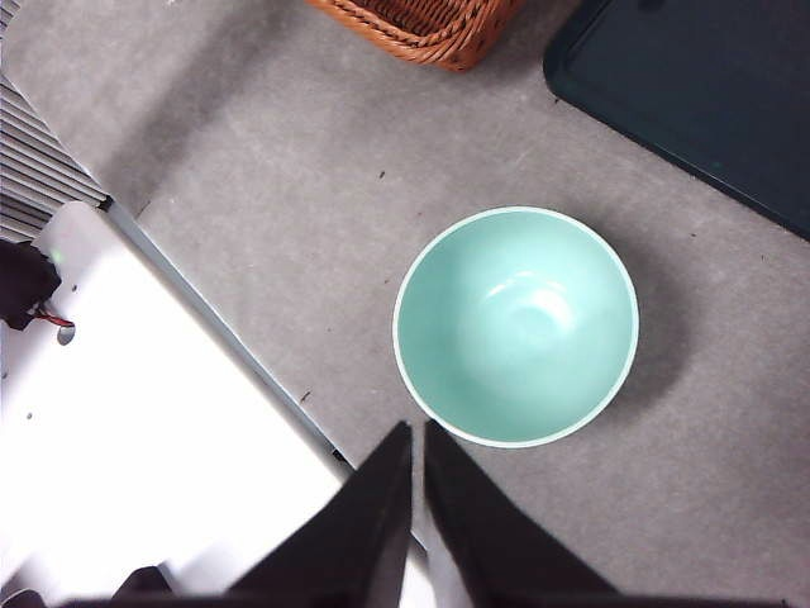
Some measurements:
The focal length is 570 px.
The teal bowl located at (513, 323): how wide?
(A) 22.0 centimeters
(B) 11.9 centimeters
B
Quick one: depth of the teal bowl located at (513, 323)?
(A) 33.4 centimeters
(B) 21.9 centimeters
A
